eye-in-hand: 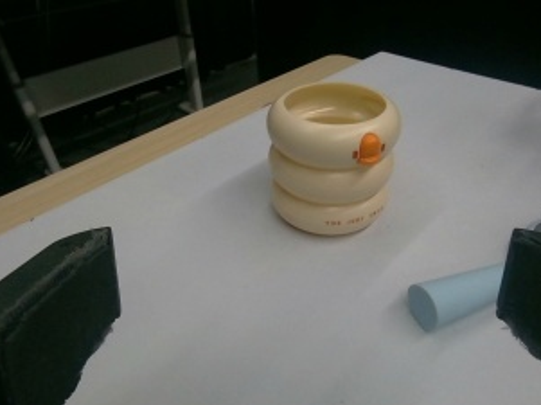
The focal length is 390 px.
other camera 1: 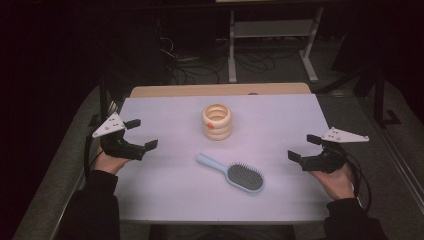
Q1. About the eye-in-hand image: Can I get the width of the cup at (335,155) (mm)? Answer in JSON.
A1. {"value_mm": 95}

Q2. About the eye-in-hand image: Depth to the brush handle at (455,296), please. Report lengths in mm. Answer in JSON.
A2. {"value_mm": 250}

